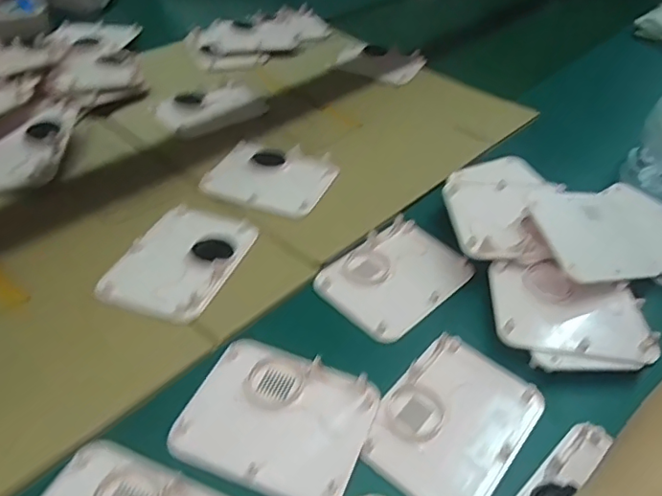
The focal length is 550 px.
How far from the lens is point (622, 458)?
0.255 meters

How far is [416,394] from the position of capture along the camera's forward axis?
1.327 ft

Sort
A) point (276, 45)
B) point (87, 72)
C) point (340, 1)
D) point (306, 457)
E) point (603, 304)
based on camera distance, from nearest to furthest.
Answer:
point (306, 457) → point (603, 304) → point (87, 72) → point (276, 45) → point (340, 1)

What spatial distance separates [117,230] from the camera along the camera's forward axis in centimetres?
55.9

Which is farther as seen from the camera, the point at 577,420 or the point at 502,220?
the point at 502,220

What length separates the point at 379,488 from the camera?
1.169 feet

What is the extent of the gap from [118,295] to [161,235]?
0.075 m

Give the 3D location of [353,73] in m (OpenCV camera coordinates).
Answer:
(0.034, -0.254, 0.794)

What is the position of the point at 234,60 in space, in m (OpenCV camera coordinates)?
(-0.140, -0.273, 0.807)

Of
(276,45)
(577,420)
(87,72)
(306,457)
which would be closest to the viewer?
(306,457)

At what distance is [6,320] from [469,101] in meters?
0.591

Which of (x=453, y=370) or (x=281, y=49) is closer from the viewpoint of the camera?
(x=453, y=370)

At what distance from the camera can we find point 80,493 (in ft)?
1.152

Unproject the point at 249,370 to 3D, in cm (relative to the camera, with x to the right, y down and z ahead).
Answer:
(-6.1, 9.2, 41.7)

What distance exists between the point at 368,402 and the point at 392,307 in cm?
9.9

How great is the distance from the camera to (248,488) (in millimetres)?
354

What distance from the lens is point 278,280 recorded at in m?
0.488

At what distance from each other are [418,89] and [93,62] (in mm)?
438

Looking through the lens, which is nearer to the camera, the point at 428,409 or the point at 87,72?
the point at 428,409

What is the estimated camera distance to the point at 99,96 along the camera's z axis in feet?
2.250

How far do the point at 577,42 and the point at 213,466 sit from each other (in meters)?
1.489

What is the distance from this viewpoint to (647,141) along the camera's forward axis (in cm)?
62.9

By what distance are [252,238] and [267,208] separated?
0.049m
